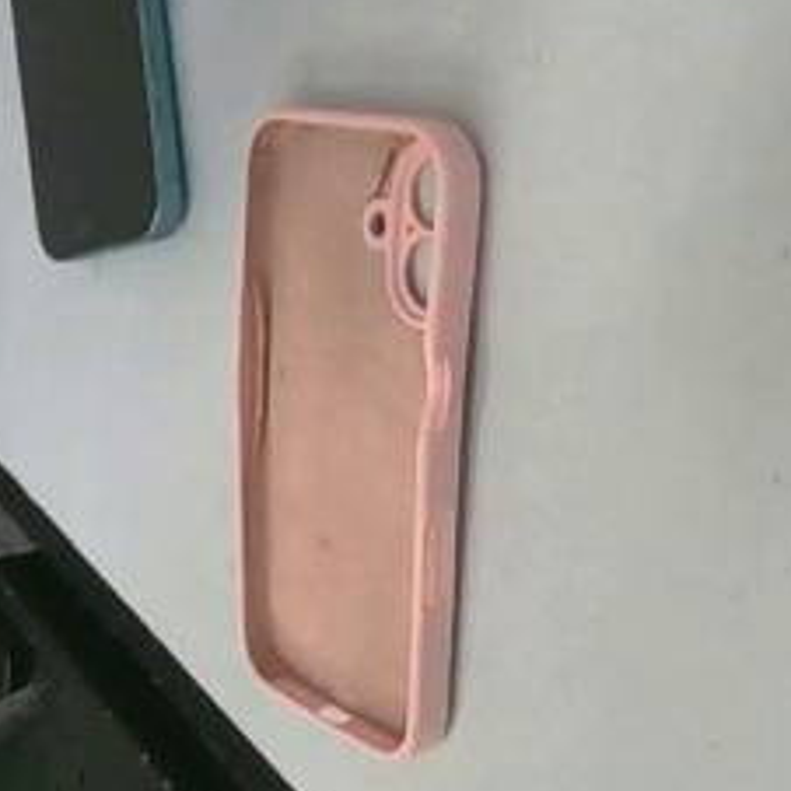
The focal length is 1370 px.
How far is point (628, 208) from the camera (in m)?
0.27
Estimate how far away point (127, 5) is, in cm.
36.6
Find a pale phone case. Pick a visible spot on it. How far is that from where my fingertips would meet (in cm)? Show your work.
Where the fingertips would meet: at (480, 703), depth ≈ 14.9 cm
Pale phone case: at (362, 204), depth ≈ 31.8 cm
Ahead = object depth - fingertip depth = 31.8 - 14.9 = 16.9 cm
Right of the fingertips ≈ -2.9 cm
Down from the fingertips ≈ -9.7 cm
Straight-line distance = sqrt(ahead^2 + right^2 + down^2) = sqrt(16.9^2 + (-2.9)^2 + (-9.7)^2) = 19.7 cm
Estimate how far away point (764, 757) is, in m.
0.27
